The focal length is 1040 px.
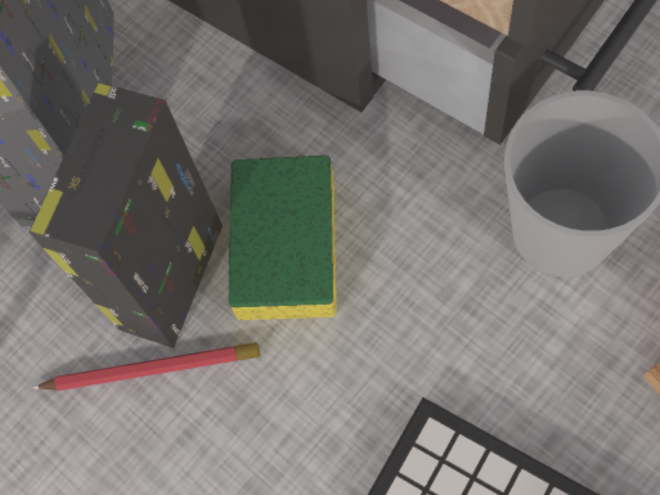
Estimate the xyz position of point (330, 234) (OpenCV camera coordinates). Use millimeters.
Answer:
(0, -8, 618)

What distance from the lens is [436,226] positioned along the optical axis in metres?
0.650

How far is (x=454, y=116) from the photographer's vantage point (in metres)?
0.658

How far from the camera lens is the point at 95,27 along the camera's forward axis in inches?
26.45

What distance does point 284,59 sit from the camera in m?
0.687

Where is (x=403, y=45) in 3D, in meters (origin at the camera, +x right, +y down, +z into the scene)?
(0.044, -0.120, 0.621)

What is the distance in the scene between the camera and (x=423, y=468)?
1.905 ft

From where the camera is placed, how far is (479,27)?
67.9 cm

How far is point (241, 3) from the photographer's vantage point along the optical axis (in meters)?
0.654

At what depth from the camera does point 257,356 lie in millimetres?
622

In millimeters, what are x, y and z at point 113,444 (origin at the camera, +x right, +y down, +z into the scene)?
(-129, 118, 615)

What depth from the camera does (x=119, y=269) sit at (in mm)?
510
